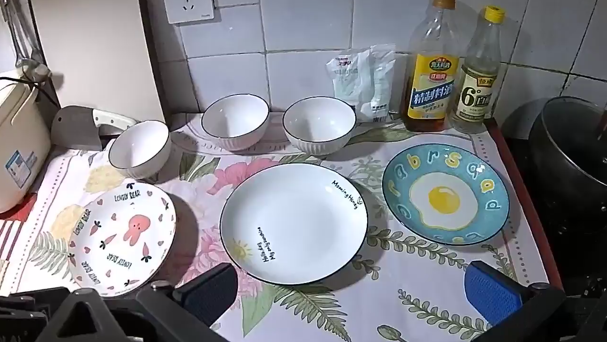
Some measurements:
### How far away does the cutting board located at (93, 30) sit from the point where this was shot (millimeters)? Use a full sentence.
The cutting board located at (93, 30) sits 466 millimeters from the camera.

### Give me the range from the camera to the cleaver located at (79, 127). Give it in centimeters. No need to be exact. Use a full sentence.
The cleaver located at (79, 127) appears at a camera distance of 57 centimeters.

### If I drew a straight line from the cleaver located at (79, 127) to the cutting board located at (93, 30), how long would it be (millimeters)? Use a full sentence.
The distance of the cleaver located at (79, 127) from the cutting board located at (93, 30) is about 212 millimeters.

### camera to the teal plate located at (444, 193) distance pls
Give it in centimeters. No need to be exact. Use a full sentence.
The camera sees the teal plate located at (444, 193) at a depth of 55 centimeters.

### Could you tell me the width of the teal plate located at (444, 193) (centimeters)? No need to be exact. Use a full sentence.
The width across the teal plate located at (444, 193) works out to 20 centimeters.

